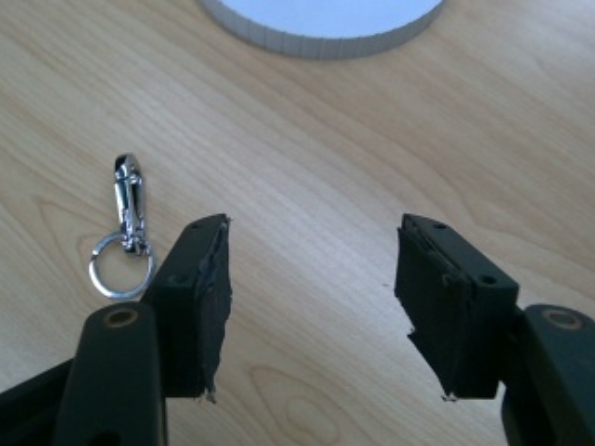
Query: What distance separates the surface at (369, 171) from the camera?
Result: 20.6 cm
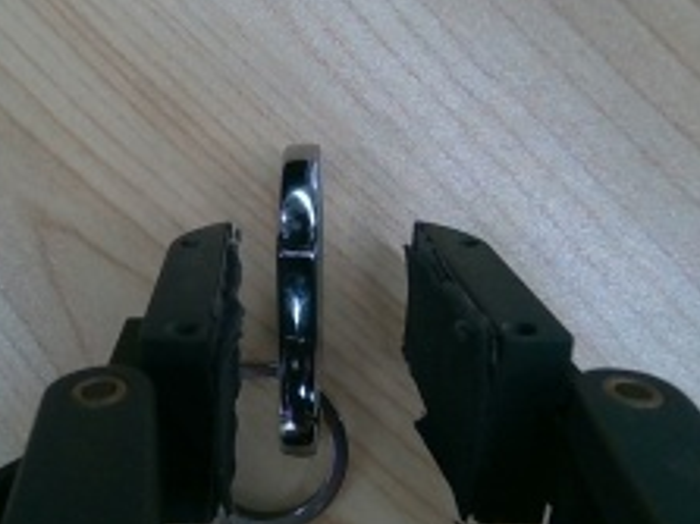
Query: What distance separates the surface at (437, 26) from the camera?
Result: 12.2 cm
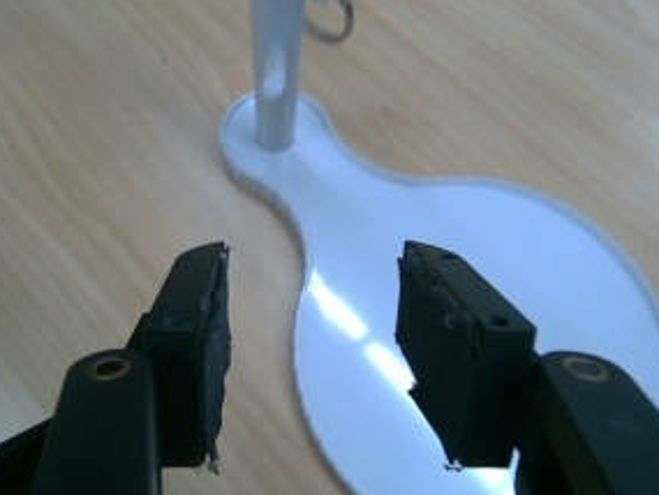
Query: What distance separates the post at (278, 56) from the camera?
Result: 19.9 cm
